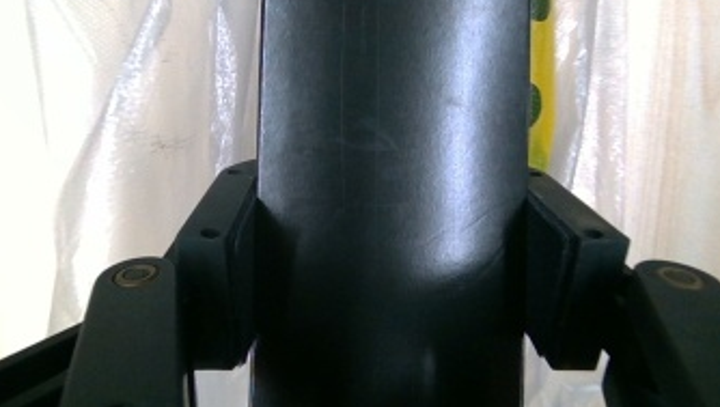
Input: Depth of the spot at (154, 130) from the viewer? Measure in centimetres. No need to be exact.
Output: about 18 centimetres
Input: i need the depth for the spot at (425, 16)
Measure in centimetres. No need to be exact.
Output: about 9 centimetres
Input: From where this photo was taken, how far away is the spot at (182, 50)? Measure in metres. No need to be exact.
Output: about 0.18 metres
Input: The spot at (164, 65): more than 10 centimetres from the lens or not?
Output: yes
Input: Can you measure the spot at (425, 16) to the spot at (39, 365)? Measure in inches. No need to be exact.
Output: about 3 inches
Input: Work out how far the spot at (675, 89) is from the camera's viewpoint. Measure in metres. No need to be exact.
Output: about 0.17 metres
